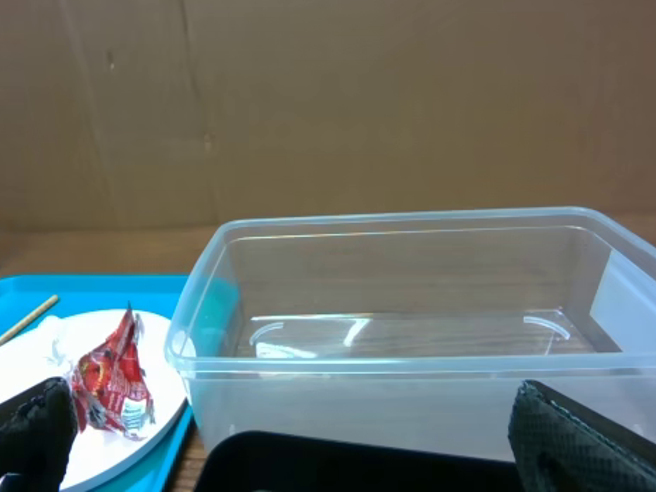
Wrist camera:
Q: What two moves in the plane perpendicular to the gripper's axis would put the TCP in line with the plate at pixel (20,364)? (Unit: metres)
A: 0.226 m to the left and 0.182 m down
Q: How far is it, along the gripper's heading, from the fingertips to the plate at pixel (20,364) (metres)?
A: About 0.225 m
